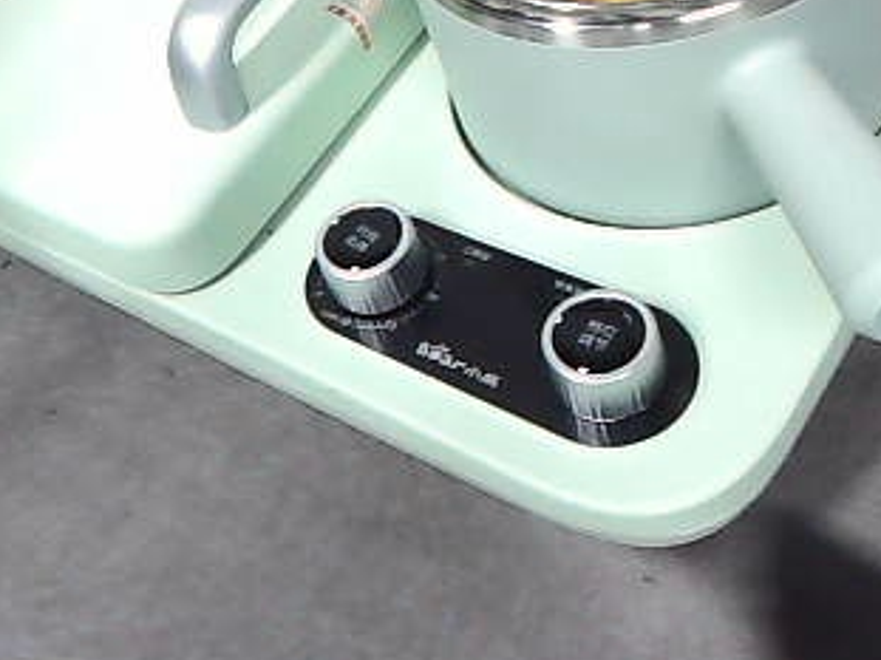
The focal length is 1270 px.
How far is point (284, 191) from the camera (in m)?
0.45
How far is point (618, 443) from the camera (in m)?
0.36
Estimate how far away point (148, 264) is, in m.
0.43
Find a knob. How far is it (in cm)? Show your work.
Position in the image: (372, 250)
Edges: (347, 207), (396, 306)
Size in the image = √((396 - 347)² + (306 - 207)²) = 110 px
Physical size ≈ 3.7 cm
Distance from the camera = focal length × physical size / size in the image = 1270 × 3.7 / 110 = 42.7 cm
